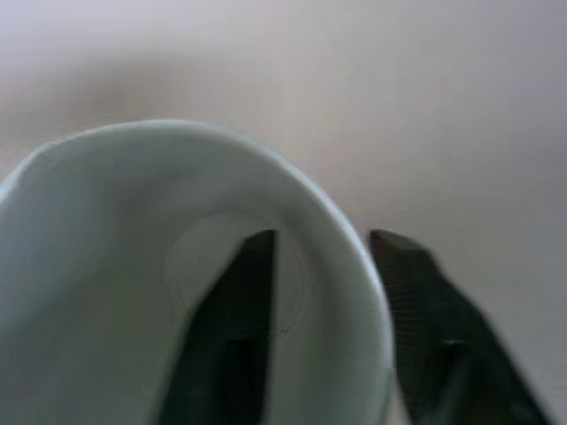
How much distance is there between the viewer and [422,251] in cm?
8.0

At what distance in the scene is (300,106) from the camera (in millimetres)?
152

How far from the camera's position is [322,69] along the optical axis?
155 millimetres

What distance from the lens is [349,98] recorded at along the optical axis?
15.4 centimetres

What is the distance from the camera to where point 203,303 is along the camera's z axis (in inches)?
2.69

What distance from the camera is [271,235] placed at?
3.28 inches

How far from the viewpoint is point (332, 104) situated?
0.502ft

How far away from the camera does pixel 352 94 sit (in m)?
0.154
